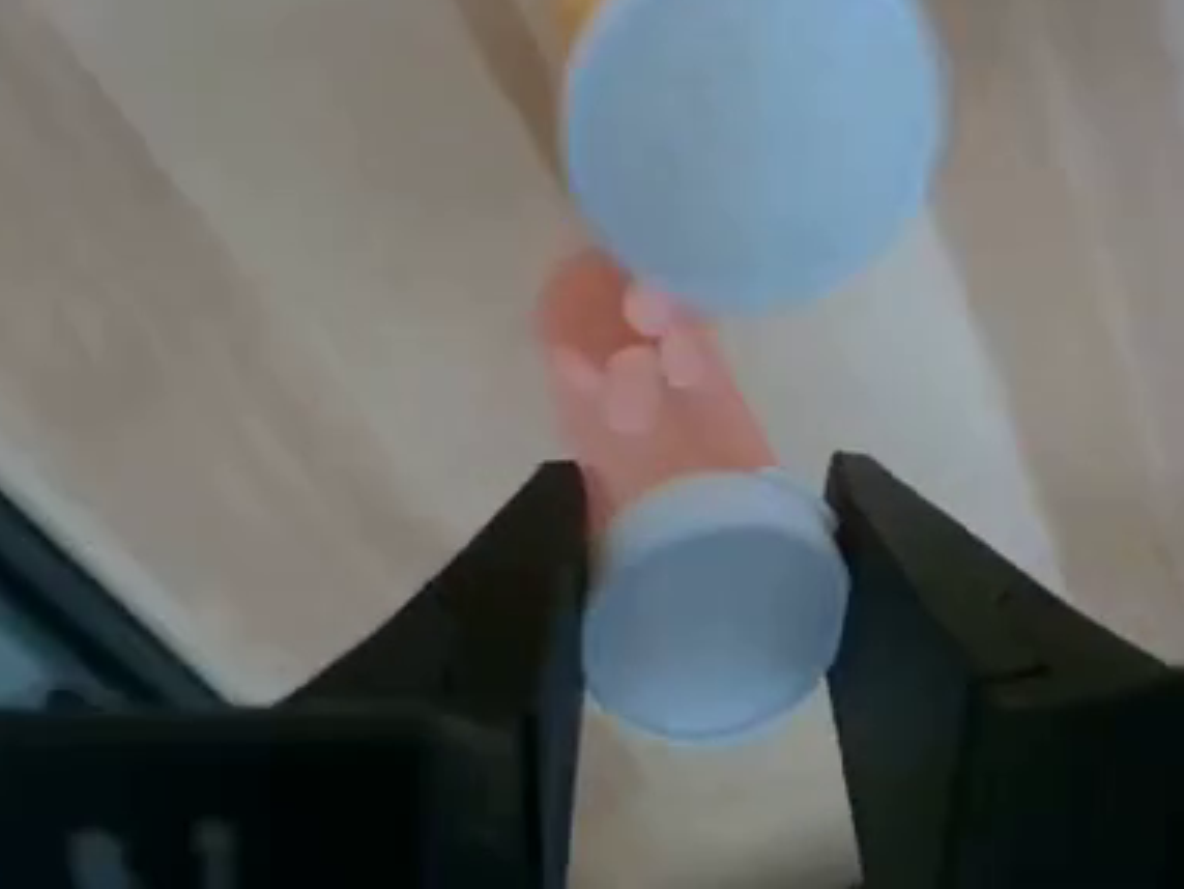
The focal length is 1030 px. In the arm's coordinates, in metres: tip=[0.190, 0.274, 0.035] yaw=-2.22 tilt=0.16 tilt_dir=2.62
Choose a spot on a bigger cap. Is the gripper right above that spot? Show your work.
Bigger cap: at (753, 82)
Going straight down, the gripper lands at: (673, 506)
Offset right in the picture ≈ 0.001 m
Offset up in the picture ≈ 0.051 m
Picture right, in the arm's axes = (cos(yaw), sin(yaw)) = (cos(-2.22), sin(-2.22)) = (-0.605, -0.797)
Picture up, in the arm's axes = (-sin(yaw), cos(yaw)) = (0.797, -0.605)
Move = offset right × picture right + offset up × picture up = 0.001 × (-0.605, -0.797) + 0.051 × (0.797, -0.605) = (0.040, -0.032) m
Target = tip + move = (0.190, 0.274) + (0.040, -0.032) = (0.230, 0.242) m
Length of the move = √(0.040² + (-0.032)²) = 0.051 m
Lined up (within 0.02 m)? 0.051 ≥ 0.02, so no
